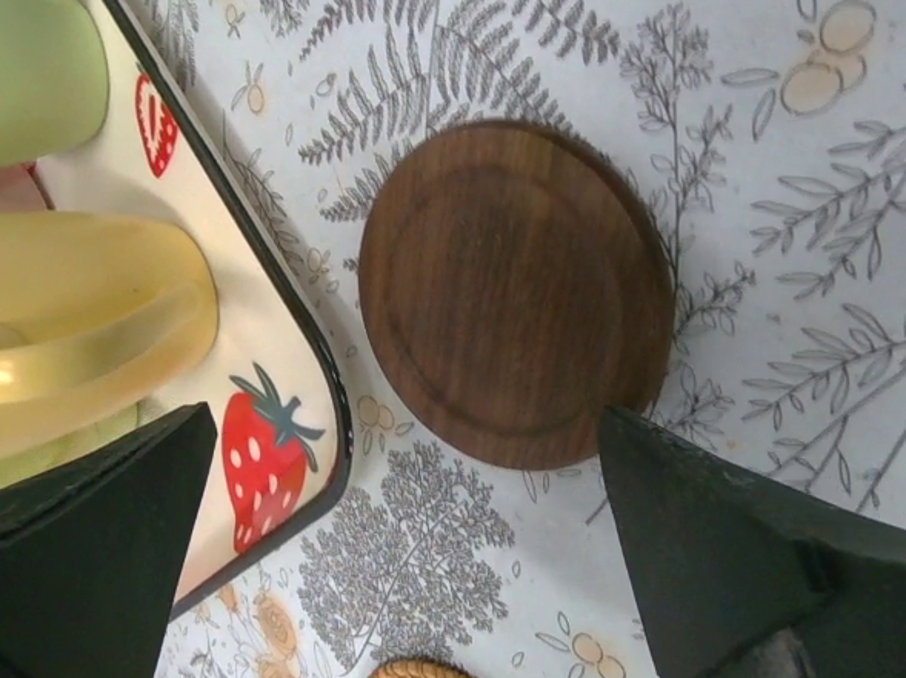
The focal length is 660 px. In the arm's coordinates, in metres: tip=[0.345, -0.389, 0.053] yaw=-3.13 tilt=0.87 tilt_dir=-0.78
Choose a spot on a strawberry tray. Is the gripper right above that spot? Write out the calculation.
Strawberry tray: pixel (145, 171)
Going straight down, the gripper lands at: (492, 376)
Gap right in the picture ≈ -0.167 m
Gap up in the picture ≈ 0.047 m
Picture right, in the arm's axes = (cos(yaw), sin(yaw)) = (cos(-3.13), sin(-3.13)) = (-1.000, -0.012)
Picture up, in the arm's axes = (-sin(yaw), cos(yaw)) = (0.012, -1.000)
Move = gap right × picture right + gap up × picture up = -0.167 × (-1.000, -0.012) + 0.047 × (0.012, -1.000) = (0.168, -0.045) m
Target = tip + move = (0.345, -0.389) + (0.168, -0.045) = (0.513, -0.434) m
Length of the move = √(0.168² + (-0.045)²) = 0.174 m
Lined up (within 0.02 m)? 0.174 ≥ 0.02, so no
